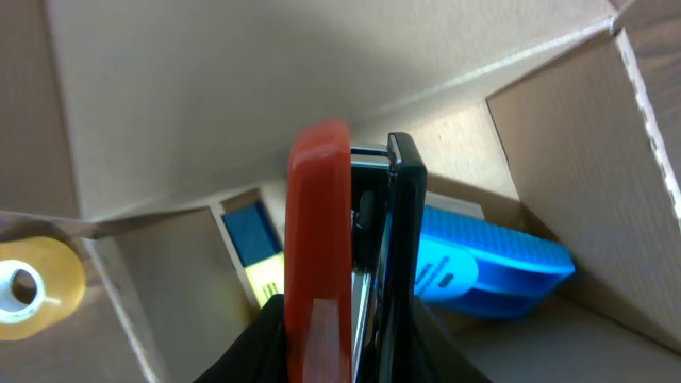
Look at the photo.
Question: the depth at point [470, 283]? Use mm. Number only.
Answer: 176

Question: the depth at point [509, 206]? Use mm. Number only.
Answer: 213

Question: the depth at point [246, 280]? Use mm. Number only.
Answer: 202

Question: the depth at point [543, 218]? Use mm. Number only.
Answer: 193

Question: the depth at point [490, 16]? Use mm. Number only.
Answer: 116

Question: the depth at point [391, 327]? Use mm. Number only.
Answer: 71

Question: Straight-line distance, point [136, 39] to point [509, 206]? Use mm. Number only.
Answer: 209

Question: Distance from point [246, 280] to point [543, 218]? Use mm. Number only.
Answer: 173

